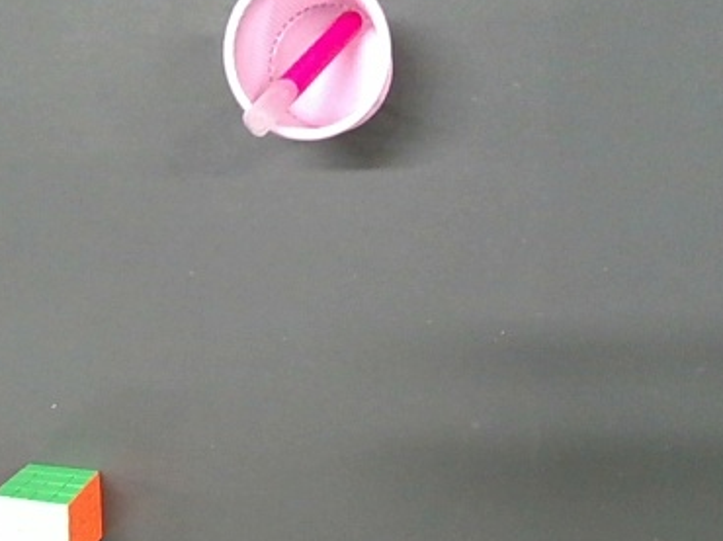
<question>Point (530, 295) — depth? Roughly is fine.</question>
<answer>Approximately 52 centimetres.</answer>
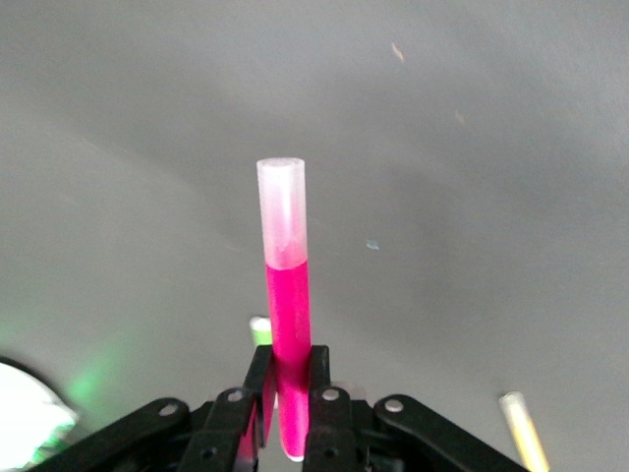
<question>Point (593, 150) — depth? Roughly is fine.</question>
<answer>Approximately 23 centimetres.</answer>
